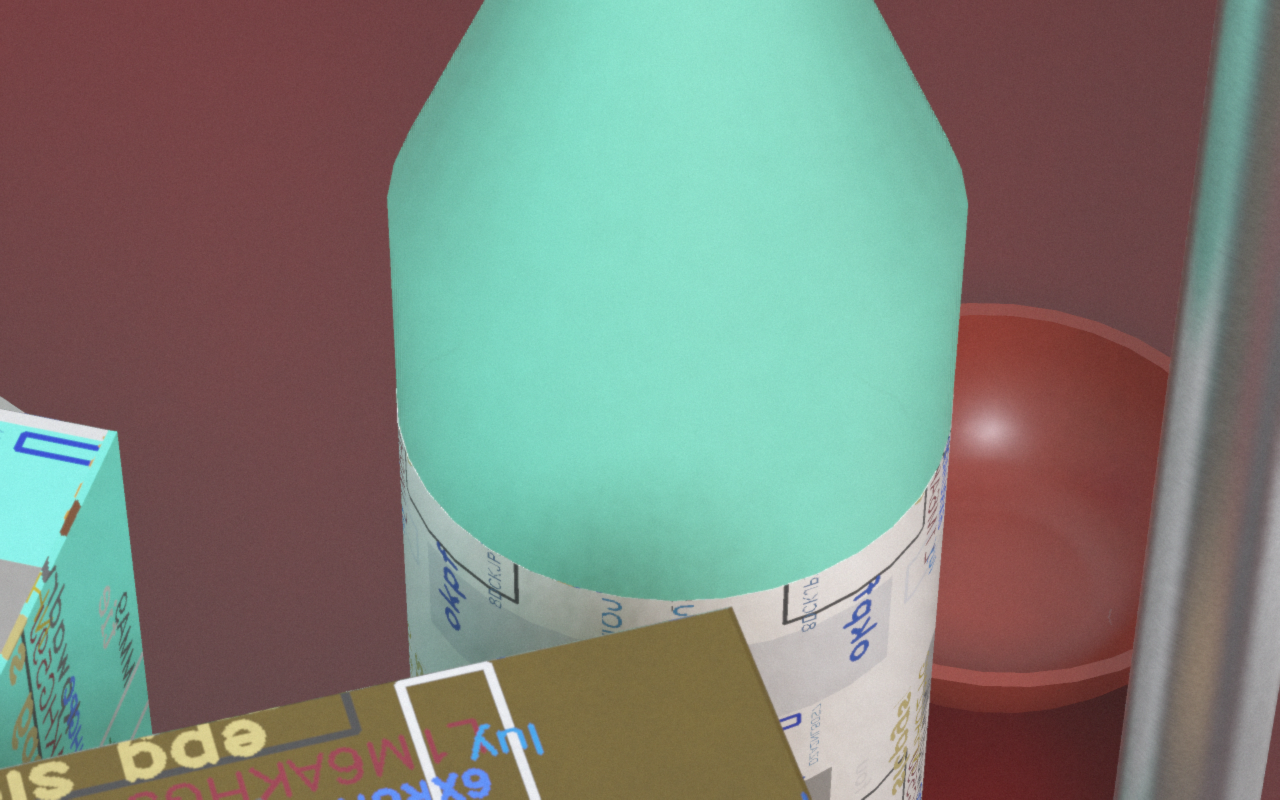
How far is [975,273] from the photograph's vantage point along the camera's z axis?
83.6cm

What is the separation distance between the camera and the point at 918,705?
630mm

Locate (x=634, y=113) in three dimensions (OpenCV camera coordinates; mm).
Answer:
(-1, -35, 538)

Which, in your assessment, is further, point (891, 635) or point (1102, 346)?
point (1102, 346)

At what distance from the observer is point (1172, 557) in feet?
1.971

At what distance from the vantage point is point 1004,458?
2.601ft

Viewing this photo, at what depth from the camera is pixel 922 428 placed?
58.1cm

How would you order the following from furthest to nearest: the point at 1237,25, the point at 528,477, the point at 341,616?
the point at 341,616 > the point at 528,477 > the point at 1237,25

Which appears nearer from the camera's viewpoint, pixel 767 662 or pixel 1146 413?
pixel 767 662

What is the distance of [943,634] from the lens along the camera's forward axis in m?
0.768

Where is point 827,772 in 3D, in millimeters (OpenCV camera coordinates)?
(26, 52, 614)

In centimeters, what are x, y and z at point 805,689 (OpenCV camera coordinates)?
(2.2, 3.9, 59.8)

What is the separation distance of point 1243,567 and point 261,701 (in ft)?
0.731

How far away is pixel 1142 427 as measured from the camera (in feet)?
2.569

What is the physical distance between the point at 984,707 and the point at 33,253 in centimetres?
21.5

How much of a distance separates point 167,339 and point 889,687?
0.248 meters

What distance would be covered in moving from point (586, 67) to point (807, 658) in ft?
0.319

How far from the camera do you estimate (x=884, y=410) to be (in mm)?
568

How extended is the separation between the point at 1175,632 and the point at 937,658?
6.16 inches

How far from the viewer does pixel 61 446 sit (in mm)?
532

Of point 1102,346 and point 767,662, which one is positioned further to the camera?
point 1102,346

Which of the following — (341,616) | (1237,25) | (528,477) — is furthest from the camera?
(341,616)

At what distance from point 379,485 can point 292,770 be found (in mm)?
335
